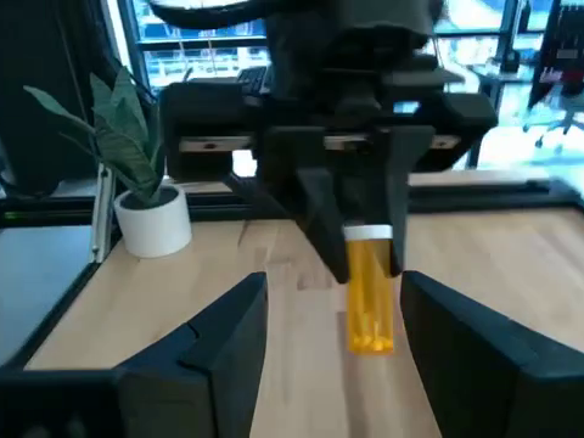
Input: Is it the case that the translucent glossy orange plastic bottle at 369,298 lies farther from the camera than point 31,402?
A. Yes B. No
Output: A.
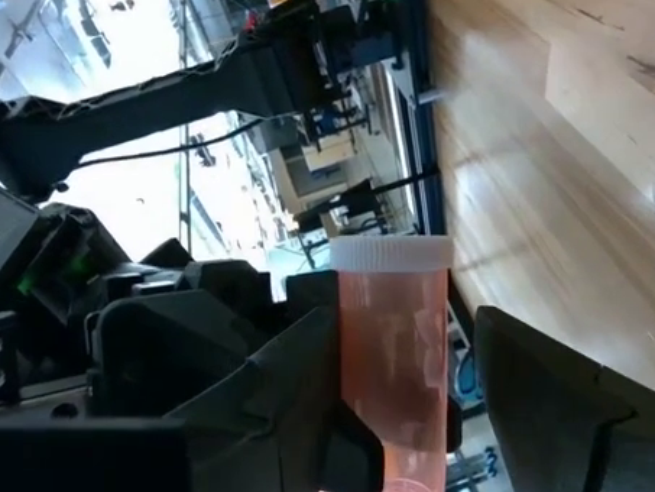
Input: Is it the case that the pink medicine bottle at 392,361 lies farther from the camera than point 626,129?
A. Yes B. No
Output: B.
